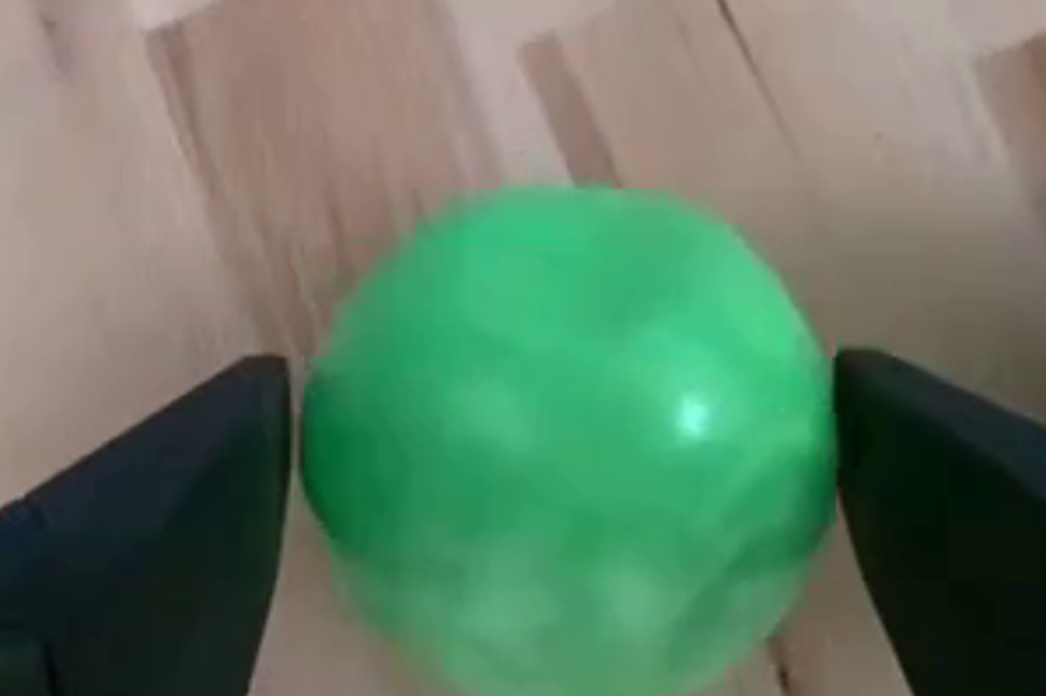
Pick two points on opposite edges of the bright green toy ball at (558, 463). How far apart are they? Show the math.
Real size ≈ 4.7 cm
Edge pixels: (388, 634), (762, 260)
Size in the image = √((762 − 388)² + (634 − 260)²) = 529 px
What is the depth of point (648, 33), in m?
0.13
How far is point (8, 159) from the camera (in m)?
0.15
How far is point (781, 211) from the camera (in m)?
0.13
